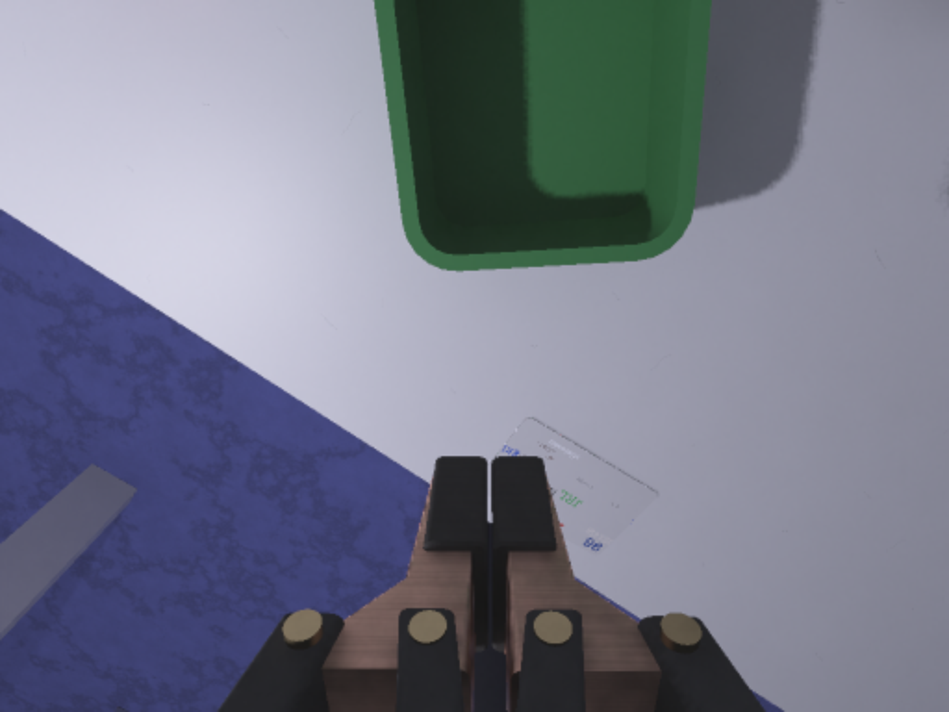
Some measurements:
The Euclidean distance from the gripper fingertips to the card at (581,486) is 0.21 m.
Relative to the gripper, the bin at (544,127) is on the right.
In the tool frame, the up-or-down offset from the tool line to the bin at (544,127) is 0.06 m up.
Centering the claw on the surface at (234,49) means moving it 0.10 m left and 0.09 m up.
Among the surface at (353,28) and the surface at (492,366), the end effector's fingertips are closer to the surface at (492,366).
Measured along the approach axis, the fingertips are short of the bin at (544,127) by 0.16 m.
Ignoring sideways offset, the surface at (234,49) is ahead of the fingertips along the gripper's axis by 0.17 m.
